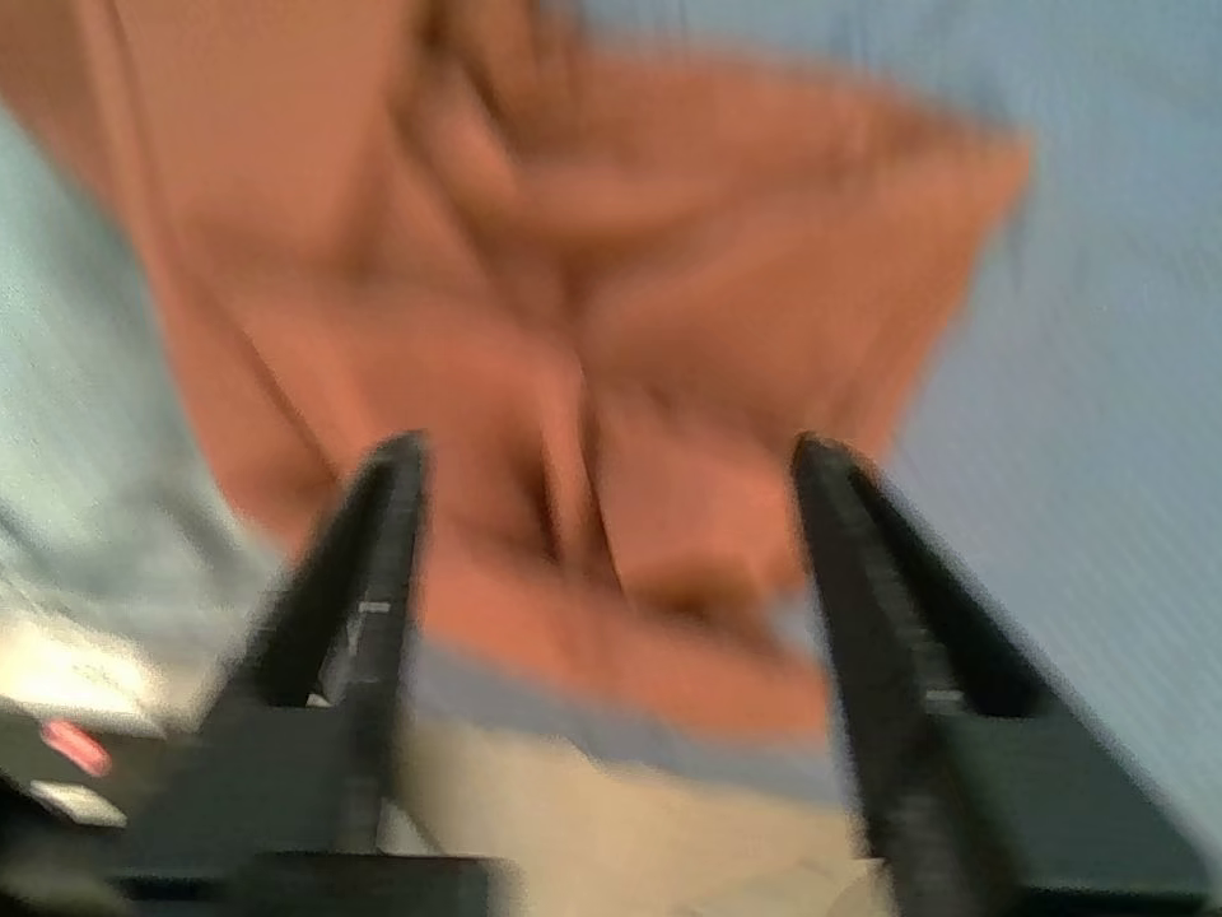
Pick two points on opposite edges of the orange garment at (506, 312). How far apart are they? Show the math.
Physical size ≈ 30.2 cm
Edges: (41, 143), (882, 449)
Size in pixels = √((882 - 41)² + (449 - 143)²) = 895 px
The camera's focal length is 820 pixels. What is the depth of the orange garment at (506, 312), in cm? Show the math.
Depth = focal length × physical size / size in pixels = 820 × 30.2 / 895 = 27.7 cm
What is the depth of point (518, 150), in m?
0.279
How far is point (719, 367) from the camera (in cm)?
27.6
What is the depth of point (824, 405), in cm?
27.4
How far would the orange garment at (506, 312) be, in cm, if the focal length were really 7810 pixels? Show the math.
Depth = focal length × physical size / size in pixels = 7810 × 30.2 / 895 = 263.5 cm
